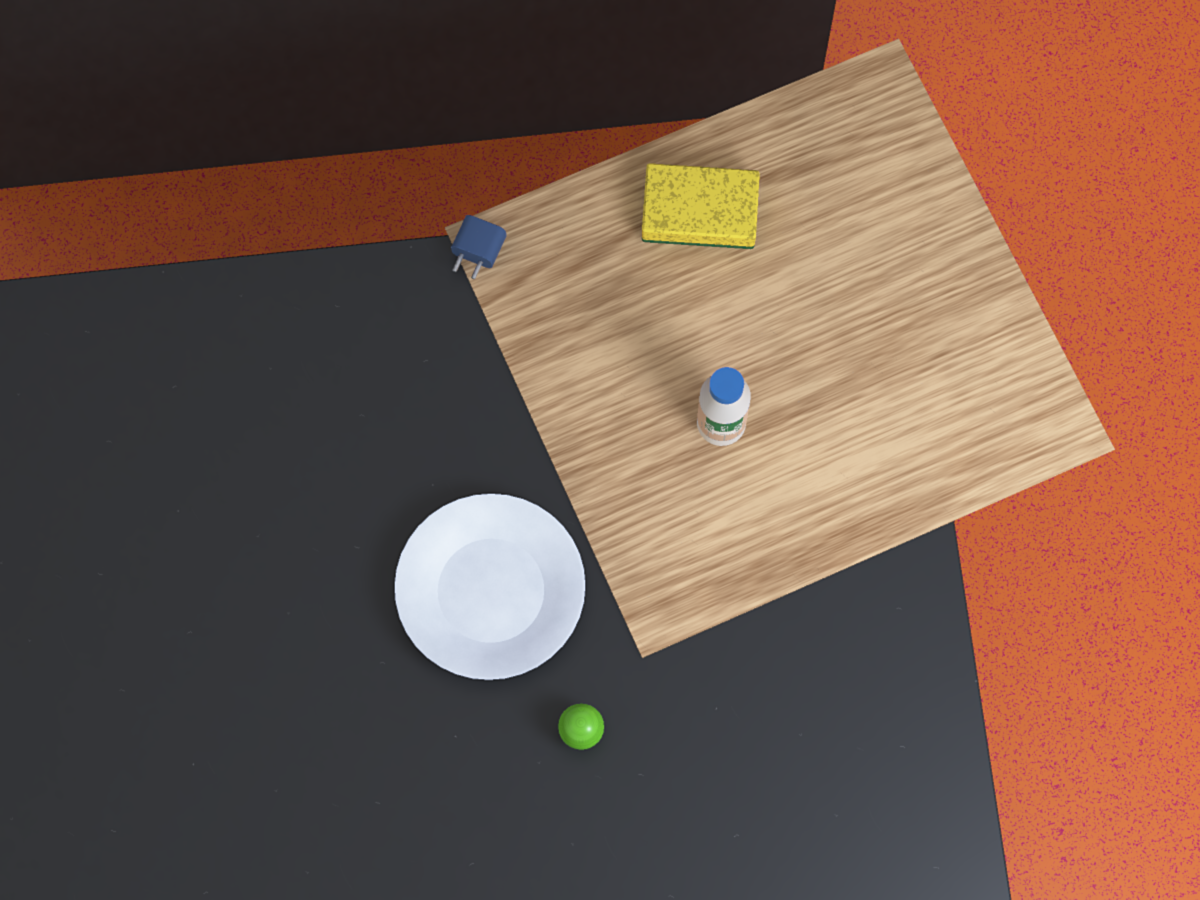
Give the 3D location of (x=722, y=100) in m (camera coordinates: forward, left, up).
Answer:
(2.991, -0.145, 0.415)

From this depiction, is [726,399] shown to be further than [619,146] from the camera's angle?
No

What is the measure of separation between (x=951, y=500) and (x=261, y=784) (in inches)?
26.22

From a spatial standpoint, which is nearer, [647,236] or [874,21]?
[647,236]

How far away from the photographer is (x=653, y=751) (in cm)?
221.5

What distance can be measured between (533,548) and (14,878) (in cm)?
53.6

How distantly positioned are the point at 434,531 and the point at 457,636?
97 mm

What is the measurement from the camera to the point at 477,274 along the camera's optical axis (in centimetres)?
232.6

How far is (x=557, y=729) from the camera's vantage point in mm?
2221

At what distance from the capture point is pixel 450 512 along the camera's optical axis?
225.7cm

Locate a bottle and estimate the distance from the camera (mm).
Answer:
[723,407], 2202 mm

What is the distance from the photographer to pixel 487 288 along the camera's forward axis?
2.33m

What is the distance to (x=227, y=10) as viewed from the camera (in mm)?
2636

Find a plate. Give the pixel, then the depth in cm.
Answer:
(489, 586), 225.3 cm

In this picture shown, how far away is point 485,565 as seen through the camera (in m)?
2.26

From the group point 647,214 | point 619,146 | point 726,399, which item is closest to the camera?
point 726,399

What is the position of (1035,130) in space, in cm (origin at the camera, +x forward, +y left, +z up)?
(303.0, -52.4, 38.4)

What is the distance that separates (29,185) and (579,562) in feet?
3.61

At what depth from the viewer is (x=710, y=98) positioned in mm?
2982
